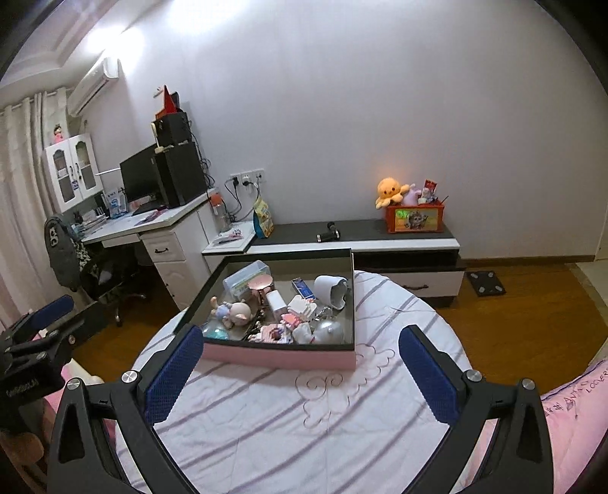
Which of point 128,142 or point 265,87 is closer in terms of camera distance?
point 265,87

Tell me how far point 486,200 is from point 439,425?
5.152 ft

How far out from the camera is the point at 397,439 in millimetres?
190

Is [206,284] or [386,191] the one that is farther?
[386,191]

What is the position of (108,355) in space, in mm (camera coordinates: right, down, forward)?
(-1430, 712, 1212)

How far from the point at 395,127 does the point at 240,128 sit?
36.62 inches

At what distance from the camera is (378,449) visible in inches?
7.30

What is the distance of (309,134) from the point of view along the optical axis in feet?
4.019

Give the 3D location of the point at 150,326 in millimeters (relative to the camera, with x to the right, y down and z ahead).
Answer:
(-1120, 491, 1459)

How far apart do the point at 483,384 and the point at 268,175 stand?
4.901 feet

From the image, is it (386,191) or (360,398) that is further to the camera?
(386,191)

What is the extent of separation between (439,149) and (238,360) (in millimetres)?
1447

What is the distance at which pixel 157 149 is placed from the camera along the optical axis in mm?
1083

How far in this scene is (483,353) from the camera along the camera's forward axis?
33.40 inches

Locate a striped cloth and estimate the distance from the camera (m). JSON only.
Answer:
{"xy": [304, 410], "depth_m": 0.251}

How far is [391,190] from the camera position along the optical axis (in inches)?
44.97

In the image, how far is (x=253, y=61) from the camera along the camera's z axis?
1008 millimetres

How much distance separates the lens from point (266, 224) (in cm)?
144.3

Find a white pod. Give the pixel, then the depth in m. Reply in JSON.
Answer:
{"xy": [331, 291], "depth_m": 0.386}
